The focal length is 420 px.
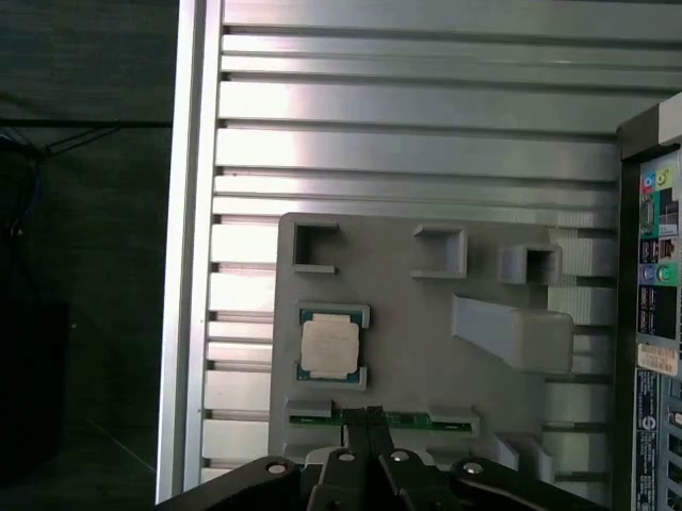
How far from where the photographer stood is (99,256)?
1.19 meters

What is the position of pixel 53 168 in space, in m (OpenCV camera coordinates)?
(-0.813, -0.261, 1.194)

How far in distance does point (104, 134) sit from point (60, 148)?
11.6 cm

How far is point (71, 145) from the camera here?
110.9 cm

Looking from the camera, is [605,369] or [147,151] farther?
[147,151]

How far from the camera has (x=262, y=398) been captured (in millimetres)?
345

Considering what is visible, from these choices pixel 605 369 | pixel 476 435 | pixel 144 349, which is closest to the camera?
pixel 476 435

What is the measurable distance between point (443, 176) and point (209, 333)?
233 mm

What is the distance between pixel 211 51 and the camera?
1.147ft

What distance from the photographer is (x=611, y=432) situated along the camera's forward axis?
33.0 centimetres

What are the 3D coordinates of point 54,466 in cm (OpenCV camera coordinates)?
(-79.2, 57.7, 116.6)

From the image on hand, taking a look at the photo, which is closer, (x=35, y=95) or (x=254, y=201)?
(x=254, y=201)

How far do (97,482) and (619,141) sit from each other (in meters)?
1.42

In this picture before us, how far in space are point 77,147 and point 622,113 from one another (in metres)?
1.31

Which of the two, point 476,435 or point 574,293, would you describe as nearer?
point 476,435

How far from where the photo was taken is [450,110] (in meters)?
0.35

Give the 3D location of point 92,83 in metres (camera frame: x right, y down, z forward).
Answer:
(-0.720, -0.516, 1.222)

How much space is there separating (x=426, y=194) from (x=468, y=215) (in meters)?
0.04

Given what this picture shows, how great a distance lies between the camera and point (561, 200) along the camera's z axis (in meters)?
0.35

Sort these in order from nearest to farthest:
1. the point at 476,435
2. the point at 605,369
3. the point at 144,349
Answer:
the point at 476,435
the point at 605,369
the point at 144,349

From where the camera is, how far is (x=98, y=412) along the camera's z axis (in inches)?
46.01

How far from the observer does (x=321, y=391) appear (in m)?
0.34

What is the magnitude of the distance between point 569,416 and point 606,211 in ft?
0.56
